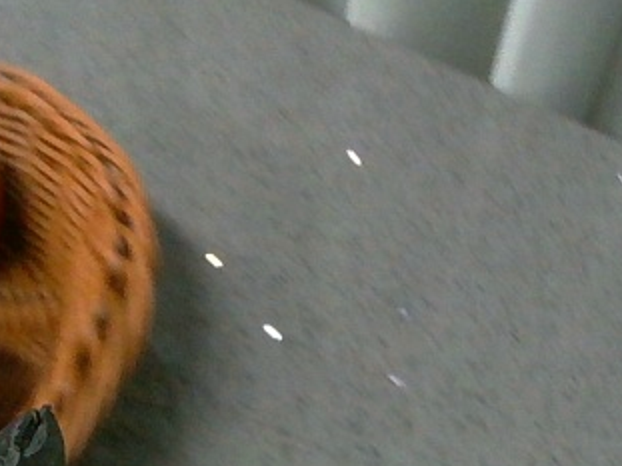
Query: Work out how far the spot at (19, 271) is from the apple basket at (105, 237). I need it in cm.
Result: Around 6.9 centimetres, point to point.
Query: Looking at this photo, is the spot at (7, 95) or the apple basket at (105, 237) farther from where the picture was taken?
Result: That's the spot at (7, 95).
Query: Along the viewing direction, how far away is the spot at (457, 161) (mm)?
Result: The depth is 407 millimetres.
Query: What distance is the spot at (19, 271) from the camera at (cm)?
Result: I'd estimate 31.7 centimetres.
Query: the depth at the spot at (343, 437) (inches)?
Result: About 11.4 inches from the camera.
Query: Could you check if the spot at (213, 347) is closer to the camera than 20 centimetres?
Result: No
